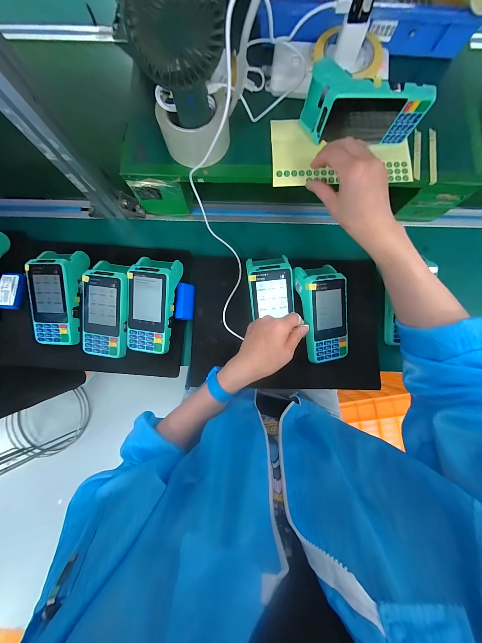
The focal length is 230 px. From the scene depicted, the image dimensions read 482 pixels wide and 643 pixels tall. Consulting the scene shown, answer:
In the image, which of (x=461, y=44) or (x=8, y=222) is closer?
(x=461, y=44)

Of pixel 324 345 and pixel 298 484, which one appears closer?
pixel 298 484

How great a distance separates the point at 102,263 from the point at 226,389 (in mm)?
316

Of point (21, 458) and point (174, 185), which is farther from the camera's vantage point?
point (21, 458)

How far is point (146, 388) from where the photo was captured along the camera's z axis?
1310 mm

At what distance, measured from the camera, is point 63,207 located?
0.461 meters

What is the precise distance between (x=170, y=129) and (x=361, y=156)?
0.876ft

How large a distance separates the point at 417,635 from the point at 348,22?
0.635 metres

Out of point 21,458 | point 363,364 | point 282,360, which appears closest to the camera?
point 282,360

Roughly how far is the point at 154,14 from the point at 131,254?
1.018 feet

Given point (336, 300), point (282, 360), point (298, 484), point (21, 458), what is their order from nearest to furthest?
point (298, 484) < point (282, 360) < point (336, 300) < point (21, 458)

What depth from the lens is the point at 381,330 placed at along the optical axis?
0.432 meters

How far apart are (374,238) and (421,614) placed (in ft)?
1.176

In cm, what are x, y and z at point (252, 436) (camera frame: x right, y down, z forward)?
(1.7, 16.8, 33.5)

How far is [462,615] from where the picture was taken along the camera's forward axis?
157mm

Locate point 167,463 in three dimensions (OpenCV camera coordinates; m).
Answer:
(-0.101, 0.194, 0.314)

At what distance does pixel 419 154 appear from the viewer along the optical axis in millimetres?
373

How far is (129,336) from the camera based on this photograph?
408 millimetres

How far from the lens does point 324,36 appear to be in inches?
13.68

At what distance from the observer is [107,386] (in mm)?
1157

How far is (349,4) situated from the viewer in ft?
0.967

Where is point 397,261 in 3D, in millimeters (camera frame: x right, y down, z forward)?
(213, -82, 313)

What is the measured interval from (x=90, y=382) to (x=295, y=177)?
121.0cm
